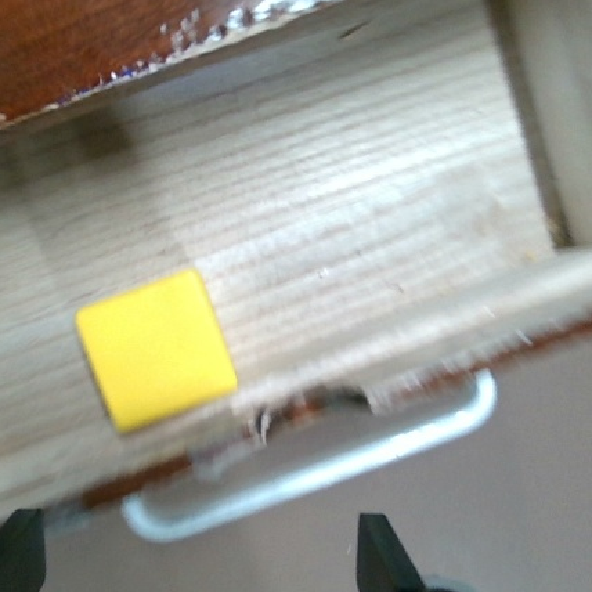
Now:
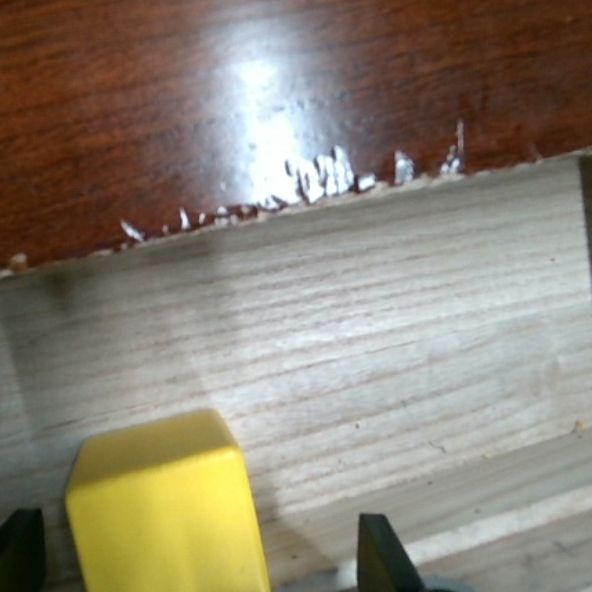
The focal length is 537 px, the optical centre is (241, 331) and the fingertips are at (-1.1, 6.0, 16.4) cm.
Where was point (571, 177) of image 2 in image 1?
[484, 34]
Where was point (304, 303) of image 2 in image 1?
[259, 178]
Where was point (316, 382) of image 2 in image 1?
[279, 242]
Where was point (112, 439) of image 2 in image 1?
[118, 297]
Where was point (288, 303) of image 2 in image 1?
[246, 180]
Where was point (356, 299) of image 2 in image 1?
[302, 169]
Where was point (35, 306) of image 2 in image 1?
[51, 207]
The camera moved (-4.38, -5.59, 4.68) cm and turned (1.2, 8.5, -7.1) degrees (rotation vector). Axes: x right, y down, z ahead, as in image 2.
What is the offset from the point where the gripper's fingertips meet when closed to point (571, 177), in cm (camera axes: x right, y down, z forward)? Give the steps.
Match in image 1: (484, 34)
Lens distortion: small
Corrected for the turn = (484, 34) rotated by (-1.2, -8.5, 7.1) degrees = (423, 90)
Disparity in x = 423 - 571 = -148 px
Pixels from centre = 423 - 241 = 182 px
Depth = (focal length * move right - pixels from centre * move ahead) / disparity = (537 * (-4.38) - 182 * 4.68) / (-148) = (-2352.06 - 851.76) / (-148) = -3203.82 / (-148) = 21.6 cm
Right of the camera ~ 13.5 cm
Down from the camera ~ -6.3 cm
Offset = (right, down, depth) - fingertips = (13.5, -6.3, 21.6) - (-1.1, 6.0, 16.4) = (14.6, -12.3, 5.2) cm
Between the fingers? no
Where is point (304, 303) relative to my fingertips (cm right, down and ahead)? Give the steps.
Match in image 1: (259, 178)
Lens distortion: small
Corrected for the turn = (259, 178) rotated by (-1.2, -8.5, 7.1) degrees = (198, 188)
Disparity in y = 188 - 303 = -115 px
Pixels from centre = 188 - 331 = -143 px
Depth = (focal length * move down - pixels from centre * move ahead) / disparity = (537 * (-5.59) - (-143) * 4.68) / (-115) = (-3001.83 - (-669.24)) / (-115) = -2332.59 / (-115) = 20.3 cm
Right of the camera = (x - centre x) * depth / focal length = (304 - 241) * 20.3 / 537 = 2.4 cm
Down from the camera = (y - centre y) * depth / focal length = (303 - 331) * 20.3 / 537 = -1.1 cm
Offset = (right, down, depth) - fingertips = (2.4, -1.1, 20.3) - (-1.1, 6.0, 16.4) = (3.5, -7.1, 3.9) cm
Between the fingers? no
